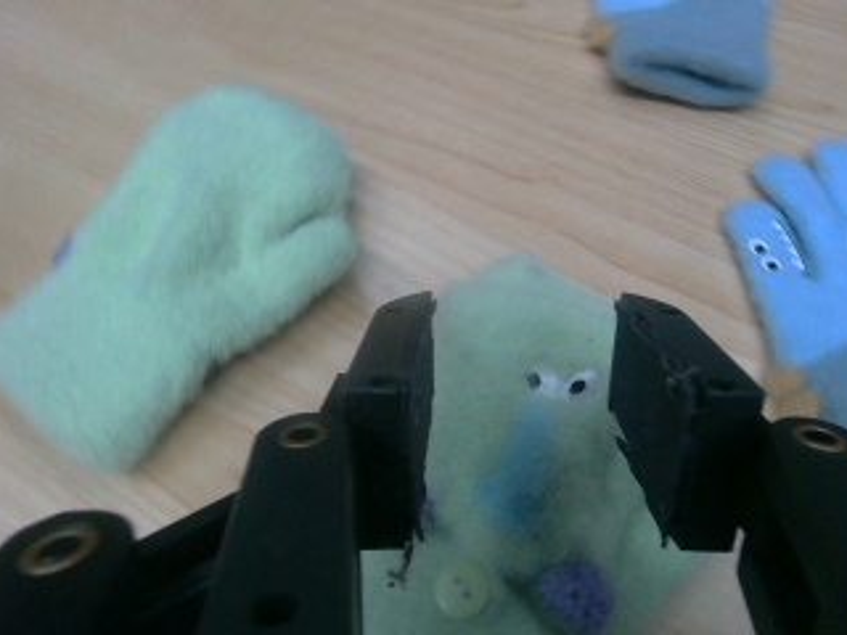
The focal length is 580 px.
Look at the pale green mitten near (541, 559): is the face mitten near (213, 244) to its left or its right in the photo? Left
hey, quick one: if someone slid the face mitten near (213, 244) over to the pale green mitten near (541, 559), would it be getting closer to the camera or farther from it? Closer
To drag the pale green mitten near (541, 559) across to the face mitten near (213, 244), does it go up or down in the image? Up
